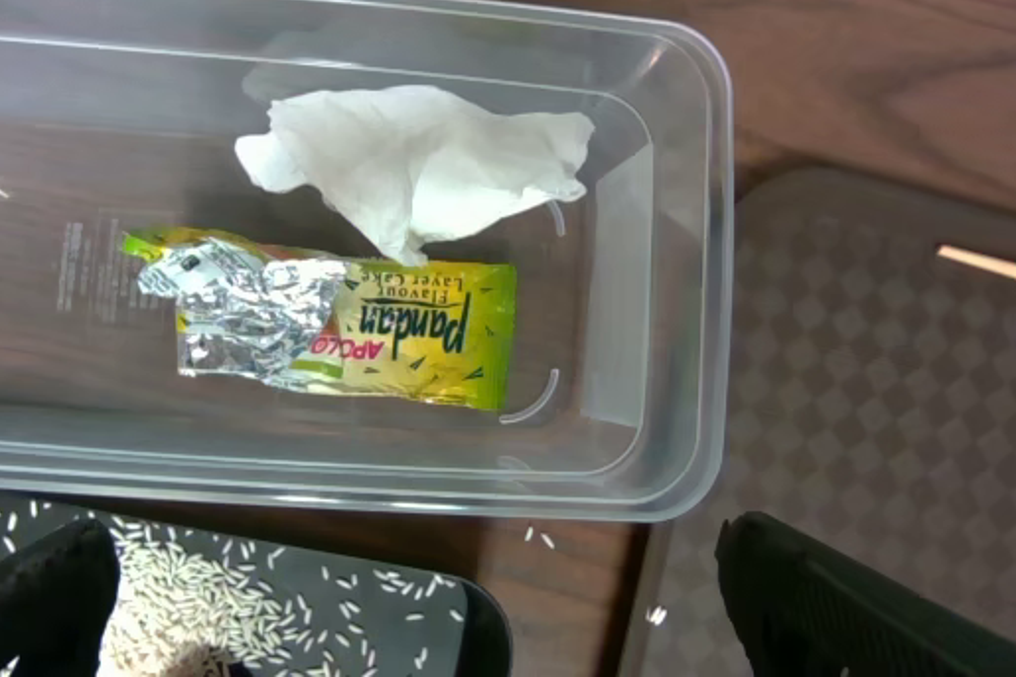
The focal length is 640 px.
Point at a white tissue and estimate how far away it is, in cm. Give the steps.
Pixel: (425, 164)
Edge pixels: (238, 143), (556, 201)
Size in pixels = √((556 − 238)² + (201 − 143)²) = 323 px
Physical size ≈ 10.9 cm
Distance = focal length × physical size ÷ size in pixels = 640 × 10.9 ÷ 323 = 21.6 cm
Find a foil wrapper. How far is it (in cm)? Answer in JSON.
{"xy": [253, 300], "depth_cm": 22.0}
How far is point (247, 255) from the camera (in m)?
0.212
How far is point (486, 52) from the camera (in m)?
0.182
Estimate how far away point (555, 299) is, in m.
0.263
